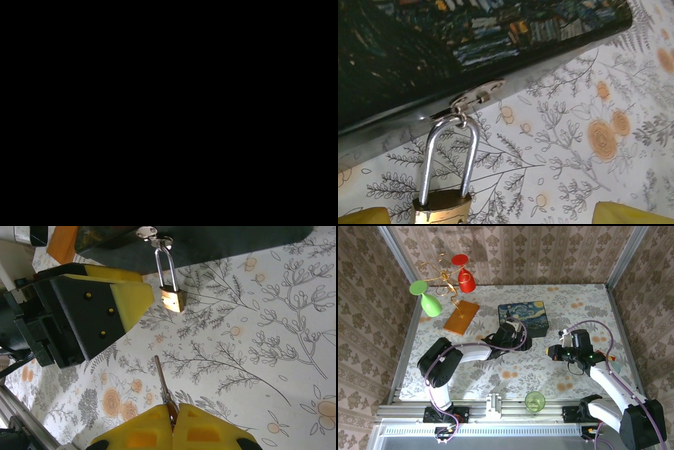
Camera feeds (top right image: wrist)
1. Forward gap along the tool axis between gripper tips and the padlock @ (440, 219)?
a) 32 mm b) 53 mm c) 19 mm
c
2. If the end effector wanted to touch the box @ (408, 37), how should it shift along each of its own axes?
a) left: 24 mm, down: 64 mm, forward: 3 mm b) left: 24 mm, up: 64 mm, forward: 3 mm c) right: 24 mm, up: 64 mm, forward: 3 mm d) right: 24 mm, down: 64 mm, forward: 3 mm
b
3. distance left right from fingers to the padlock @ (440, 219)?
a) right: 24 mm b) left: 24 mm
b
